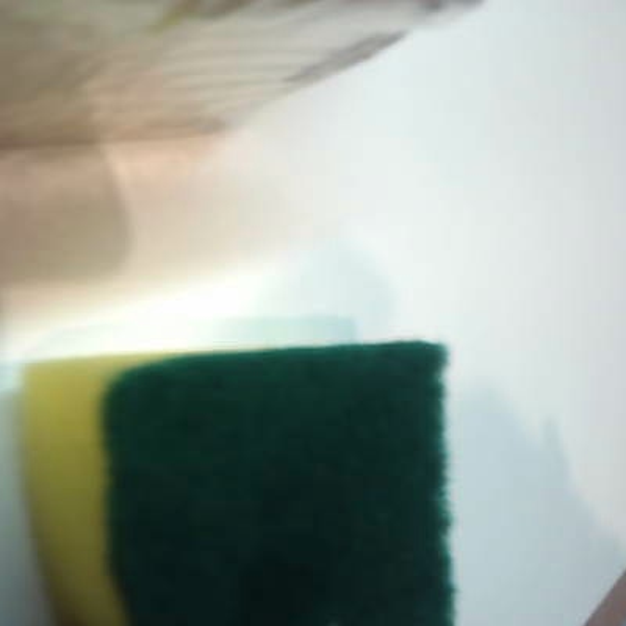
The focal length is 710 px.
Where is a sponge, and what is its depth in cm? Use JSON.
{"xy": [232, 504], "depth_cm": 9.2}
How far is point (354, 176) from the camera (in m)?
0.15
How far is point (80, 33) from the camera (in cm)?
7.0
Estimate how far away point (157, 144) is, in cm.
12.0
